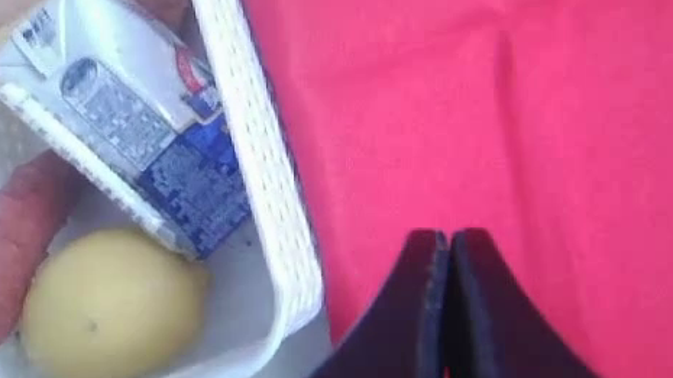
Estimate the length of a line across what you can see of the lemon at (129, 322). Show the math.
Real size ≈ 5.9 cm
Edge pixels: (37, 272), (182, 352)
Size in pixels = √((182 − 37)² + (352 − 272)²) = 166 px
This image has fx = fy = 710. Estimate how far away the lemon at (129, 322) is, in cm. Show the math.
Depth = focal length × real size ÷ size in pixels = 710 × 5.9 ÷ 166 = 25.2 cm
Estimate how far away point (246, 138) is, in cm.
22.7
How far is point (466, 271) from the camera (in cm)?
9.9
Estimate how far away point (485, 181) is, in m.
0.272
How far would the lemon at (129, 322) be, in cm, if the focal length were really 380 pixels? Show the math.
Depth = focal length × real size ÷ size in pixels = 380 × 5.9 ÷ 166 = 13.5 cm
